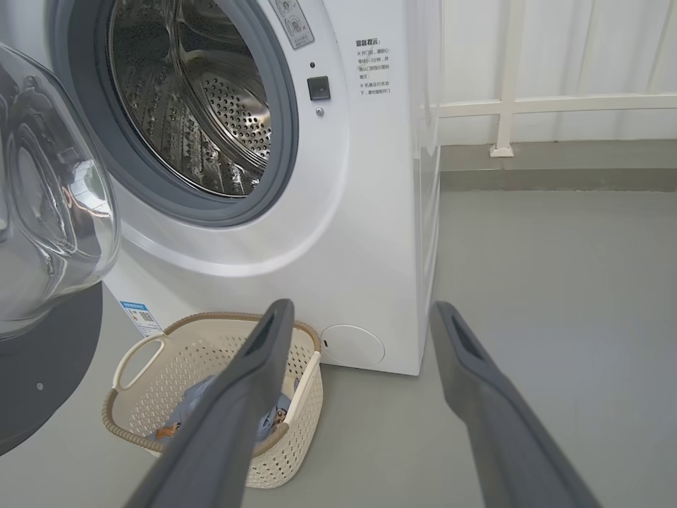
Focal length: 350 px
Input: Checking: how far is the point at 173,287 from my camera right now?
(a) 59 cm
(b) 257 cm
(c) 123 cm
(d) 28 cm
Output: (a) 59 cm
Input: In three-dimensional space, how far apart are the point at 274,473 and the point at 103,97?
(a) 52 cm
(b) 24 cm
(c) 111 cm
(d) 237 cm
Output: (a) 52 cm
Input: I'm trying to figure out if the point at 347,34 or the point at 103,97 is closer to the camera. Which?
(a) the point at 103,97
(b) the point at 347,34
Output: (b) the point at 347,34
Input: What's the distance from my viewpoint to the point at 497,28?
(a) 91 cm
(b) 180 cm
Output: (a) 91 cm
Input: I'm wondering how far the point at 497,28 is from the point at 589,259.
(a) 65 cm
(b) 142 cm
Output: (a) 65 cm
Input: Camera-to-point at 589,259 range?
(a) 73 cm
(b) 215 cm
(c) 43 cm
(d) 125 cm
Output: (a) 73 cm
